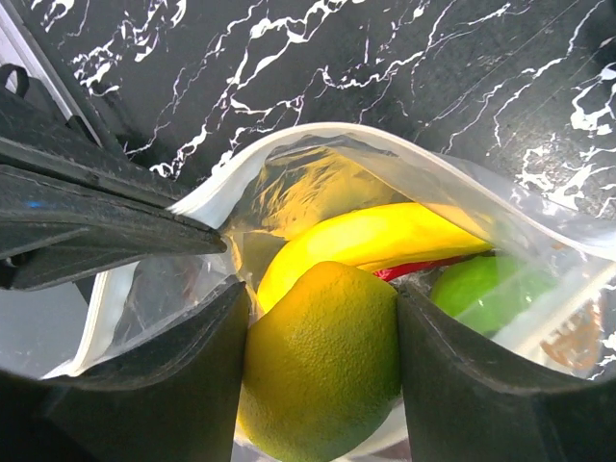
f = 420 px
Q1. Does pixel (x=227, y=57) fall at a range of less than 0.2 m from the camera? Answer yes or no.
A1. no

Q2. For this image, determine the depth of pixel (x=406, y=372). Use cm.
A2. I'd estimate 12.5 cm.

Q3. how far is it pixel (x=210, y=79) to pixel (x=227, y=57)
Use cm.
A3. They're about 2.5 cm apart.

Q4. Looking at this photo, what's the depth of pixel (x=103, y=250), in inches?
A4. Roughly 5.5 in from the viewpoint.

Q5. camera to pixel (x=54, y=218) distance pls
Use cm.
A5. It's 10.8 cm away.

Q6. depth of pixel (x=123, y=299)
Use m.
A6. It's about 0.157 m away.

